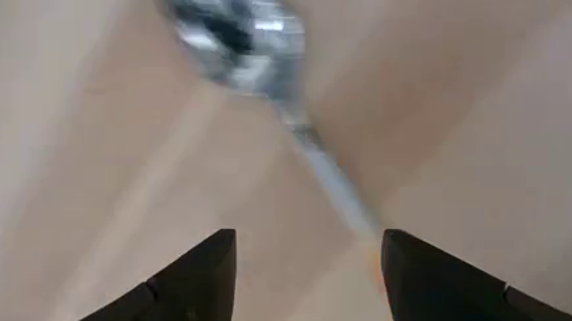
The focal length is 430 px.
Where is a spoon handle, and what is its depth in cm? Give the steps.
Position in the image: (353, 209)
Opposite edges: (299, 127), (371, 237)
Size in the image = √((371 - 299)² + (237 - 127)²) = 131 px
Real size ≈ 5.9 cm
Depth = focal length × real size / size in the image = 430 × 5.9 / 131 = 19.4 cm
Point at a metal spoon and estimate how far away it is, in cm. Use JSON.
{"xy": [239, 28], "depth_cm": 16.7}
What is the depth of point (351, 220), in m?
0.189
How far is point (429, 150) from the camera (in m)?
0.175
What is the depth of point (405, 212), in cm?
18.4
